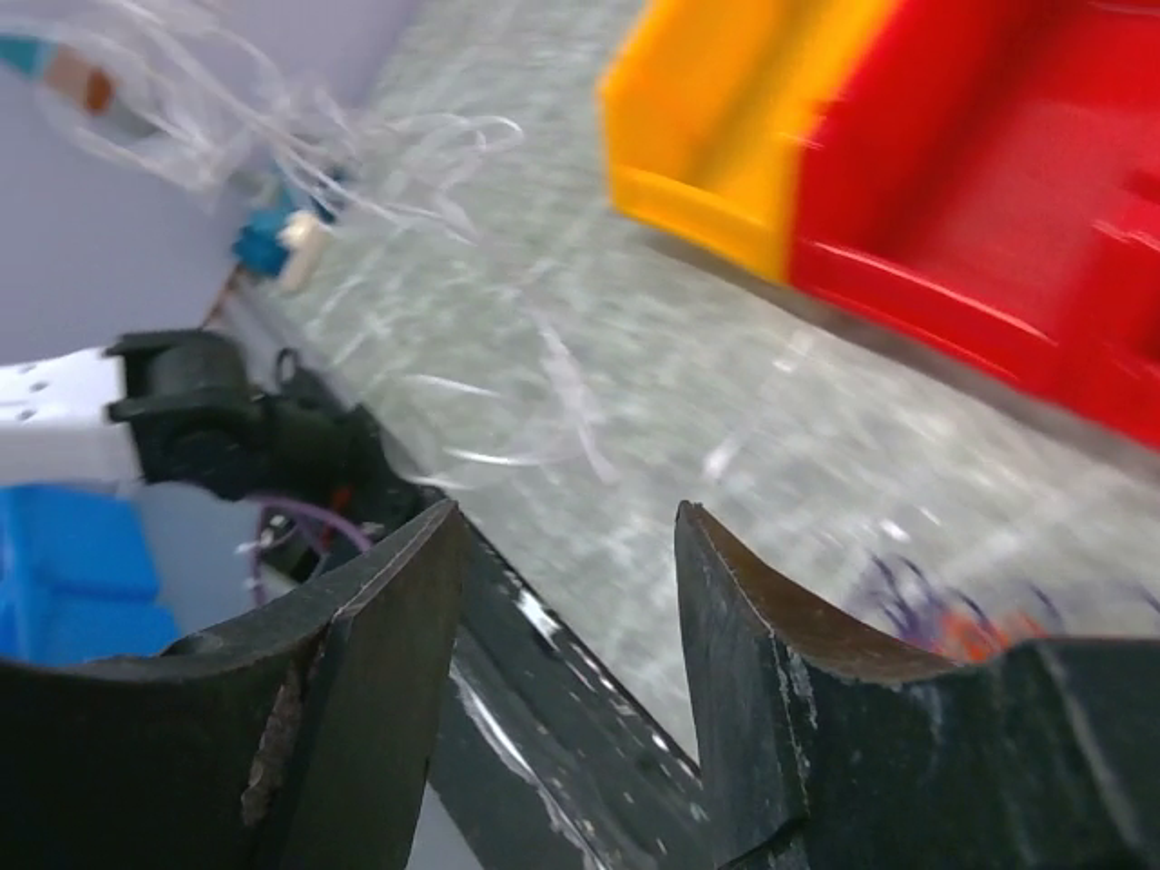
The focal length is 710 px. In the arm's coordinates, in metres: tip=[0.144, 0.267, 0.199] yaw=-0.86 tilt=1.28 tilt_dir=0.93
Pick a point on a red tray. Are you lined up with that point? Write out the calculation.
Red tray: pixel (981, 185)
Going straight down, the gripper lands at: (853, 598)
Error right in the picture ~ 0.076 m
Error up in the picture ~ 0.171 m
Picture right, in the arm's axes = (cos(yaw), sin(yaw)) = (cos(-0.86), sin(-0.86)) = (0.652, -0.758)
Picture up, in the arm's axes = (-sin(yaw), cos(yaw)) = (0.758, 0.652)
Move = error right * picture right + error up * picture up = 0.076 * (0.652, -0.758) + 0.171 * (0.758, 0.652) = (0.179, 0.054) m
Goal = tip + move = (0.144, 0.267) + (0.179, 0.054) = (0.323, 0.321) m
Distance to move = sqrt(0.179**2 + 0.054**2) = 0.187 m
Lined up (within 0.02 m)? 0.187 >= 0.02, so no
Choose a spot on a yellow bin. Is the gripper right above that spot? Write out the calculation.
Yellow bin: pixel (715, 89)
Going straight down, the gripper lands at: (853, 598)
Error right in the picture ~ -0.036 m
Error up in the picture ~ 0.270 m
Picture right, in the arm's axes = (cos(yaw), sin(yaw)) = (cos(-0.86), sin(-0.86)) = (0.652, -0.758)
Picture up, in the arm's axes = (-sin(yaw), cos(yaw)) = (0.758, 0.652)
Move = error right * picture right + error up * picture up = -0.036 * (0.652, -0.758) + 0.270 * (0.758, 0.652) = (0.181, 0.203) m
Goal = tip + move = (0.144, 0.267) + (0.181, 0.203) = (0.325, 0.470) m
Distance to move = sqrt(0.181**2 + 0.203**2) = 0.272 m
Lined up (within 0.02 m)? 0.272 >= 0.02, so no
